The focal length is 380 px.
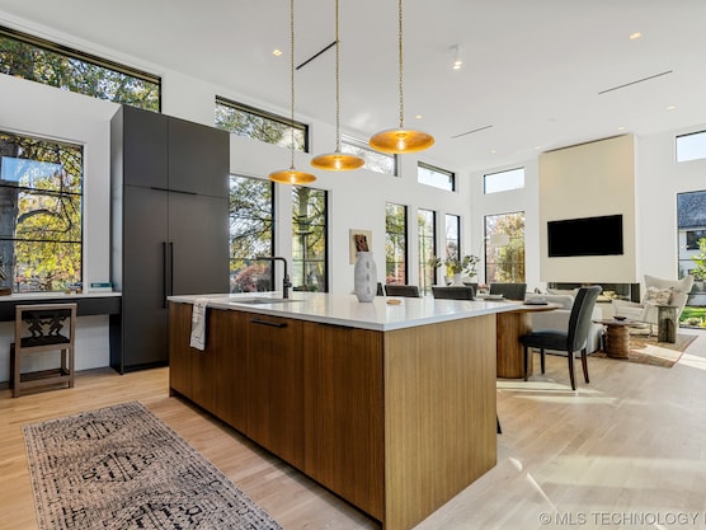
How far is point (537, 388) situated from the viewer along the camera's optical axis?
3.46 meters

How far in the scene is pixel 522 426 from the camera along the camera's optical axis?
263 centimetres

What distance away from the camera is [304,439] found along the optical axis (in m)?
1.88

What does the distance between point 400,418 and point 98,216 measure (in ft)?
13.9

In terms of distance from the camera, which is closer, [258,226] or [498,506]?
[498,506]

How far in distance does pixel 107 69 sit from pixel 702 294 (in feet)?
31.9

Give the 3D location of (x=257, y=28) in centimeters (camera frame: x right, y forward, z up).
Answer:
(-100, 402, 246)

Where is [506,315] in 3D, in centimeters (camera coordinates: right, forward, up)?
(150, 373, -50)

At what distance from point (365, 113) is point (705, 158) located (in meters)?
6.13

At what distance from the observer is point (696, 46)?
168 inches

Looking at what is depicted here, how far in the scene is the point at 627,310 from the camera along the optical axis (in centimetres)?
650

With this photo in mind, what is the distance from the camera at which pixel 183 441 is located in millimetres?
2438

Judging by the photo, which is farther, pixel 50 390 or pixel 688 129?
pixel 688 129

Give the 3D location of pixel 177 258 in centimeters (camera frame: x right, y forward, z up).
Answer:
(-199, 441, 7)

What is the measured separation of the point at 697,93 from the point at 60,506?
26.9 ft

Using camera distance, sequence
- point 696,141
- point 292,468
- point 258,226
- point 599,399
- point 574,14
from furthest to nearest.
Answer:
1. point 696,141
2. point 258,226
3. point 574,14
4. point 599,399
5. point 292,468

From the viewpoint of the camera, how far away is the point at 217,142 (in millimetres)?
4750

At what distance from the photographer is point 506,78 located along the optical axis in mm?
5009

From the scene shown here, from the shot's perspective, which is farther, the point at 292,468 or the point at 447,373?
the point at 292,468

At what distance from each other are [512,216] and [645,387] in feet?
20.9

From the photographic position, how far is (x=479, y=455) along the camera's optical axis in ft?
6.44

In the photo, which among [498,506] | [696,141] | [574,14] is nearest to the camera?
[498,506]

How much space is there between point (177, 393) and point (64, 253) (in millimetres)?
2154
